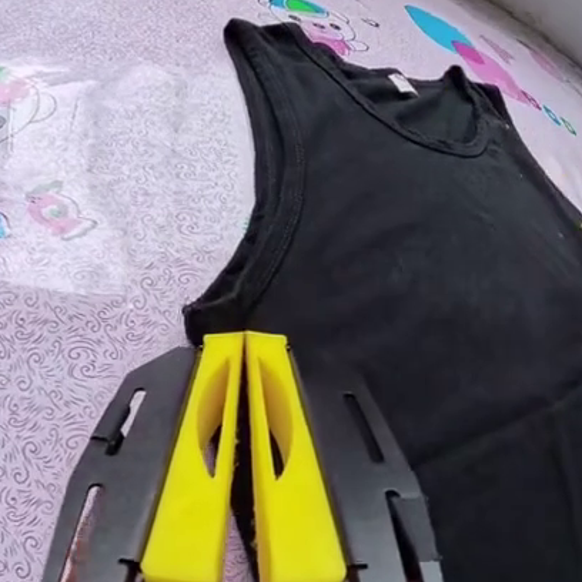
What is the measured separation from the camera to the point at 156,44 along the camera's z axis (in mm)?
259

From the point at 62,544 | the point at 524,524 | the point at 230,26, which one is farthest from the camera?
the point at 230,26

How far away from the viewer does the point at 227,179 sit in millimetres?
218

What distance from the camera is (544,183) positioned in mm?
375

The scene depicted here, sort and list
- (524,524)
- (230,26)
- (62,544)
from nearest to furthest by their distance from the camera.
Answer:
1. (62,544)
2. (524,524)
3. (230,26)

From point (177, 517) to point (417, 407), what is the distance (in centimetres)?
15.9

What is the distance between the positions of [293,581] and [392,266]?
0.20 m

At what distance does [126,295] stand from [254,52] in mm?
223

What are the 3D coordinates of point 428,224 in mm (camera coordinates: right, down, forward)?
(92, -45, 263)

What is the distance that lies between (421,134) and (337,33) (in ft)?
0.51

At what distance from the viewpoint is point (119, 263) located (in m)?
0.17

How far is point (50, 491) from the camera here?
11.8cm

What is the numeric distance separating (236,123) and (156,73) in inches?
2.69

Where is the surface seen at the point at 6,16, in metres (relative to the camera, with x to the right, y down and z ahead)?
(-0.211, -0.229, 0.226)

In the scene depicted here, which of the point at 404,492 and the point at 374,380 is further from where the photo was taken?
the point at 374,380

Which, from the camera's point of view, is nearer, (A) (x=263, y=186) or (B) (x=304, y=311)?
(B) (x=304, y=311)

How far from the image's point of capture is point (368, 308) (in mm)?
212

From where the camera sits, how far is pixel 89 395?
0.14 metres

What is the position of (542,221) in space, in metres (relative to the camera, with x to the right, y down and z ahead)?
(0.237, -0.069, 0.340)

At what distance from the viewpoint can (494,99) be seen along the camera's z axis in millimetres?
417

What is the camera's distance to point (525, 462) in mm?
205

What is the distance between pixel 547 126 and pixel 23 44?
63.5cm

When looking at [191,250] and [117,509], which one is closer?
[117,509]
